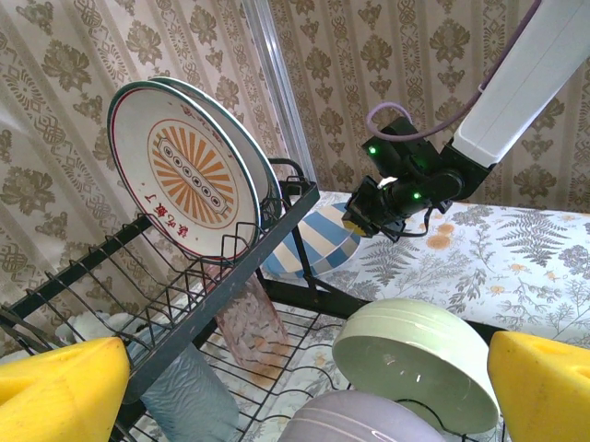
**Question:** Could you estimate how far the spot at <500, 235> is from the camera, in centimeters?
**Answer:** about 60.4 centimeters

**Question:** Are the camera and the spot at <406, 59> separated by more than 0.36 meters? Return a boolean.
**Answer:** true

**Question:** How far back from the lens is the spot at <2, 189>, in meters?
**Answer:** about 0.495 meters

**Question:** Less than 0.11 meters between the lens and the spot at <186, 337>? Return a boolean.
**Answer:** false

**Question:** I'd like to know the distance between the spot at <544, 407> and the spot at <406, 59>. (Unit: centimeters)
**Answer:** about 71.9 centimeters

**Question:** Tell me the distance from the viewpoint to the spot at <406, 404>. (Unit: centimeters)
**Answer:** about 38.3 centimeters

